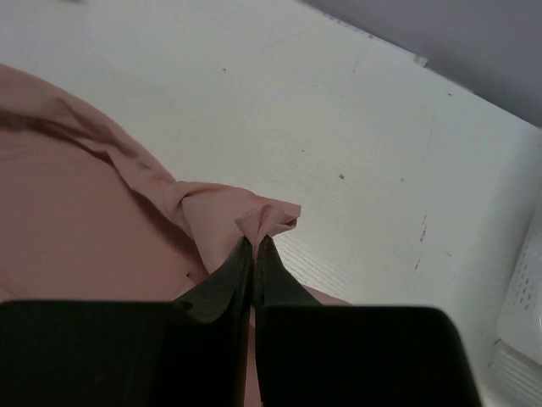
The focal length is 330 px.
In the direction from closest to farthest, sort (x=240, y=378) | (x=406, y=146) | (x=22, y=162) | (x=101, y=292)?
(x=240, y=378)
(x=101, y=292)
(x=22, y=162)
(x=406, y=146)

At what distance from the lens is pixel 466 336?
334 mm

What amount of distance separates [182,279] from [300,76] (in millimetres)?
297

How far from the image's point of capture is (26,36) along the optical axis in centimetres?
42.9

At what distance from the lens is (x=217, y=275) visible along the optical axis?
9.7cm

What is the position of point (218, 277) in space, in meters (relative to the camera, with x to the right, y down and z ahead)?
(-0.015, 0.020, 0.096)

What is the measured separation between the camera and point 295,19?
47.5cm

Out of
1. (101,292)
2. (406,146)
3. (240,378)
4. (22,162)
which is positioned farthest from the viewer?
(406,146)

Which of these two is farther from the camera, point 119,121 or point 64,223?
point 119,121

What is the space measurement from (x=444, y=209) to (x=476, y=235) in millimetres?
45

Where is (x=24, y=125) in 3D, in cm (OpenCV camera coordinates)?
(-27.2, -9.2, 36.2)

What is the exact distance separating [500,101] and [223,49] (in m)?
0.393

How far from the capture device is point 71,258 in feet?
1.060

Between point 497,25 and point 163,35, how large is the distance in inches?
16.59

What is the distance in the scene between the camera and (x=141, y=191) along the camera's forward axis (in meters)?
0.332

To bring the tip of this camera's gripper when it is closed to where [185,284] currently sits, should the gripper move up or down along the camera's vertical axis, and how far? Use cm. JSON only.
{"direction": "down", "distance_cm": 5.7}

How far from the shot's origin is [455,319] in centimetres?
33.9

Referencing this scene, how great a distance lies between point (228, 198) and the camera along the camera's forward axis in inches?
9.80

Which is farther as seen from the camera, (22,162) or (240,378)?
(22,162)

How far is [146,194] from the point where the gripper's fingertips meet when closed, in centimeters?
21.5

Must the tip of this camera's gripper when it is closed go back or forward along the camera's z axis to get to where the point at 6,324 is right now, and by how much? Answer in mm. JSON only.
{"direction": "back", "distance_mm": 117}

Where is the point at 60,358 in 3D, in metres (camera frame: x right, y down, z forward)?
(-0.020, 0.014, 0.031)

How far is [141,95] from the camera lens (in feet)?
1.344

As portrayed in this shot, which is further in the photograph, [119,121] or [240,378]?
[119,121]

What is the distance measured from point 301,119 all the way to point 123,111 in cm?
21.7

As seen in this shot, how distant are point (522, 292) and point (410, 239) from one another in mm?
114

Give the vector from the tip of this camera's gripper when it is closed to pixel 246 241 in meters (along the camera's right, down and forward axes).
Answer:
(-0.004, -0.003, -0.014)
